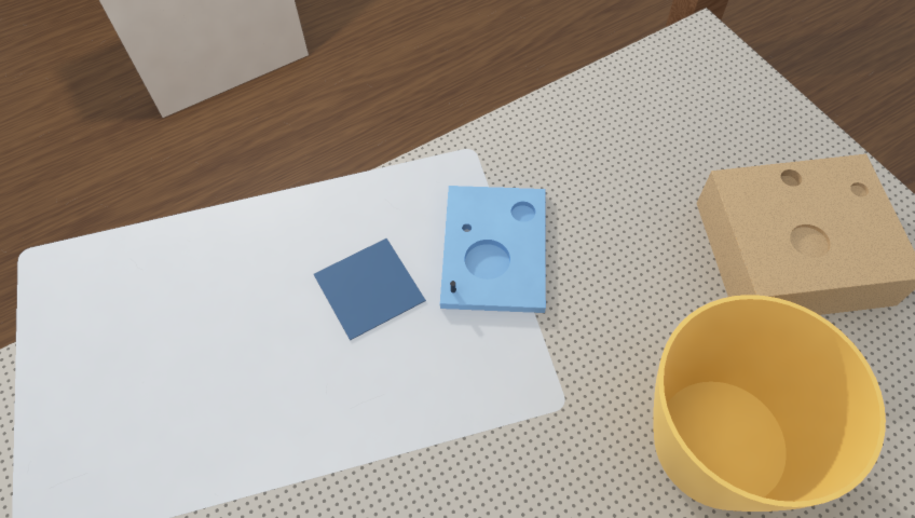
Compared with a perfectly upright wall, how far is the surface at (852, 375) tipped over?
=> 7 deg
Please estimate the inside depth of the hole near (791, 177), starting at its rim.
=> 0.012 m
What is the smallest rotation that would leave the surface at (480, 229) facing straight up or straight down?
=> 0 deg
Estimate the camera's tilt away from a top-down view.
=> 30 deg
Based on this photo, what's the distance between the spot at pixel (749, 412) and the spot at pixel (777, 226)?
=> 0.208 m
